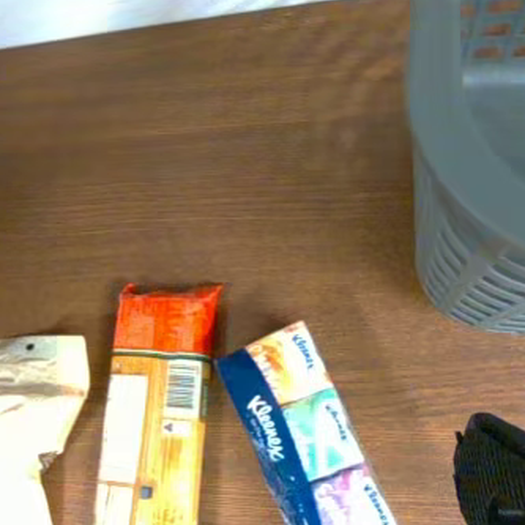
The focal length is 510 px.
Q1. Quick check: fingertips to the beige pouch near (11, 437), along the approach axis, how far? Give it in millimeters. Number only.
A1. 234

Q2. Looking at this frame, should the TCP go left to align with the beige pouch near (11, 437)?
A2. yes

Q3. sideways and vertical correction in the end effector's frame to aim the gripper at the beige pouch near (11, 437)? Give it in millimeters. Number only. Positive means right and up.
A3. -158, -232

